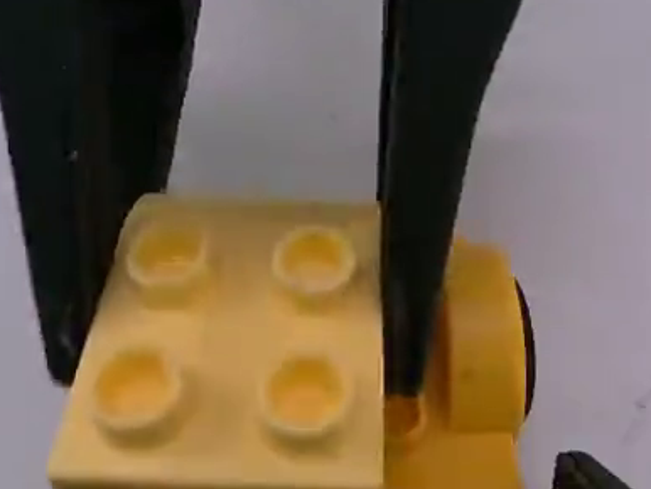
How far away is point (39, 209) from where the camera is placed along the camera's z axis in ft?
0.24

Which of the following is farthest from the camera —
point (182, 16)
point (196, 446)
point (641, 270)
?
point (641, 270)

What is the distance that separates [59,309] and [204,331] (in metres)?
0.02

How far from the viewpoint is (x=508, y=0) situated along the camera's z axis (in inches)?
2.65

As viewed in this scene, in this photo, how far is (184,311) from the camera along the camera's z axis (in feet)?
0.25

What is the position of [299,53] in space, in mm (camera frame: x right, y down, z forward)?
(-8, -56, 196)

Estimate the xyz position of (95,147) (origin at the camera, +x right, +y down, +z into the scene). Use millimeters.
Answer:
(-26, -11, 76)

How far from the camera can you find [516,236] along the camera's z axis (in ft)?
0.48

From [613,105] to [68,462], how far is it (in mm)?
164

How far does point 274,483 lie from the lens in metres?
0.07

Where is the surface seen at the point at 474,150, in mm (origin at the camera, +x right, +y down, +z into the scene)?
(38, -24, 167)

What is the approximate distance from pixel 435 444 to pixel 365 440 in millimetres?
31

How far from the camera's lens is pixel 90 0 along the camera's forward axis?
7.3 cm

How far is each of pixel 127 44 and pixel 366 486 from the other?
7.1cm

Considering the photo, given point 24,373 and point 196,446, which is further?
point 24,373

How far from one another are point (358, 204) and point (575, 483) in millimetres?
45

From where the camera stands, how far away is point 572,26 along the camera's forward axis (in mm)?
203

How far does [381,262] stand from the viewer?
7.9cm

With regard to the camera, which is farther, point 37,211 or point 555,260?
point 555,260

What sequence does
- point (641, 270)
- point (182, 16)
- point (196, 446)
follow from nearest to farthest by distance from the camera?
point (196, 446)
point (182, 16)
point (641, 270)

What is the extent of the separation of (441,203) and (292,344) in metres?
0.02

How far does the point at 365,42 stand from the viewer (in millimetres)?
199

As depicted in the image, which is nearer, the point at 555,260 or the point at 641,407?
the point at 641,407
